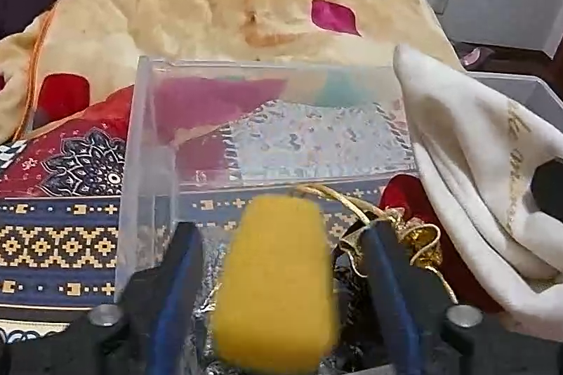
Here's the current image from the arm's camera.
From the image, the width of the yellow sponge is estimated at 1.4 inches.
The image puts the yellow sponge at a depth of 4.7 inches.
